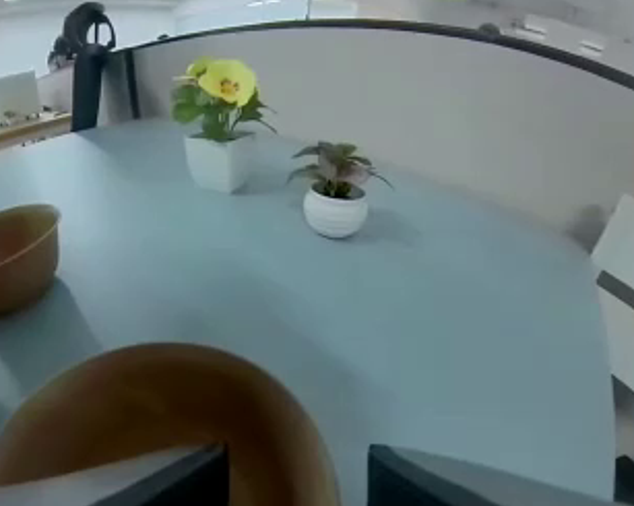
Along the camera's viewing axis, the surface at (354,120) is 59cm out.
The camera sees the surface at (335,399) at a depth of 15cm.
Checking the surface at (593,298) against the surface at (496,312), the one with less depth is the surface at (496,312).
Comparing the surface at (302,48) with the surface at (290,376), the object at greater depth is the surface at (302,48).
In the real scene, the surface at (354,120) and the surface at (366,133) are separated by 4cm, point to point.
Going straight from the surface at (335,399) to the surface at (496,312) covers 16cm.
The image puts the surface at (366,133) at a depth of 59cm.
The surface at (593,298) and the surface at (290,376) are 34cm apart.
